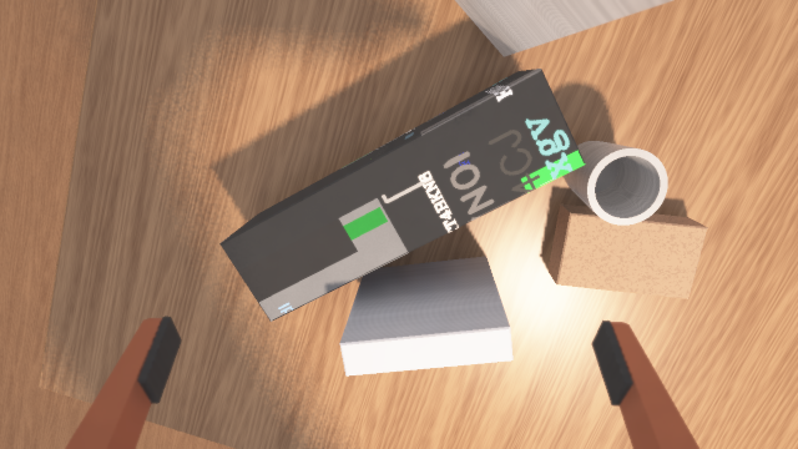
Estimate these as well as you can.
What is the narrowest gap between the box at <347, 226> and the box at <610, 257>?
1.2 inches
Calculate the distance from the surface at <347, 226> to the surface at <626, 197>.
5.5 inches
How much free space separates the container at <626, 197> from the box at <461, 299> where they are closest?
2.3 inches
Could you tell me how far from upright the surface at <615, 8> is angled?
0°
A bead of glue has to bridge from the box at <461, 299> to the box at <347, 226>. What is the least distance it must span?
0.5 inches
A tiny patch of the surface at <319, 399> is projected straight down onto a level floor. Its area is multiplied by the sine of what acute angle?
90°
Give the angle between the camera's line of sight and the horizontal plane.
74°
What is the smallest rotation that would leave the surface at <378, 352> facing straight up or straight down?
0°
